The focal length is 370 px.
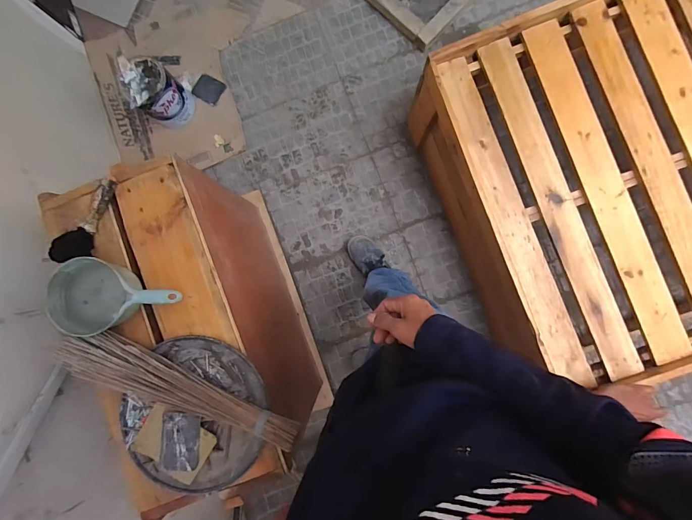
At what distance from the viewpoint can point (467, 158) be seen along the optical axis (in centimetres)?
92.8

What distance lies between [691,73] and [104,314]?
1.449m

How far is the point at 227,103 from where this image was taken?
135.5 centimetres

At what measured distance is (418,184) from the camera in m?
1.326

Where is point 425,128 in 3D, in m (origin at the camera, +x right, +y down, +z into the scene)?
(0.246, -0.409, 1.152)

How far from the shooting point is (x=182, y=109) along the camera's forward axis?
1.296m

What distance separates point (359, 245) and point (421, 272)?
0.250m

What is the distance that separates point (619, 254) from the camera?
0.920 meters

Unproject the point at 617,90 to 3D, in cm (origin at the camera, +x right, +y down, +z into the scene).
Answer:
(67.6, -42.2, 92.2)

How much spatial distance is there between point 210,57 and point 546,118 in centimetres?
117.3

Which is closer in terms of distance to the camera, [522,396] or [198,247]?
[522,396]

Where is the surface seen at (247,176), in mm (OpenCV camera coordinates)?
(-364, -308, 1372)

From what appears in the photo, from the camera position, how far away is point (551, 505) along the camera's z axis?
20.4cm

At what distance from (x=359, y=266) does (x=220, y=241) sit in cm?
54.5

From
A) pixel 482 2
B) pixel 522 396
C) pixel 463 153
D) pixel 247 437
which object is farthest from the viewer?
pixel 482 2

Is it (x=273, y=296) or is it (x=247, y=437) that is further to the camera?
(x=273, y=296)

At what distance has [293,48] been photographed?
1.361 m

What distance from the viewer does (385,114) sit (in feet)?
4.384

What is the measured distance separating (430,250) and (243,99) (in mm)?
879

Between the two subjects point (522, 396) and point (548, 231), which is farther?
point (548, 231)

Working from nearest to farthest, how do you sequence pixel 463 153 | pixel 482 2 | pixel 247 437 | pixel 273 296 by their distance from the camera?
pixel 247 437 → pixel 463 153 → pixel 273 296 → pixel 482 2

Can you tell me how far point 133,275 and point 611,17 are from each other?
1290mm

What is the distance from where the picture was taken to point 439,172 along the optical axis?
1.228m
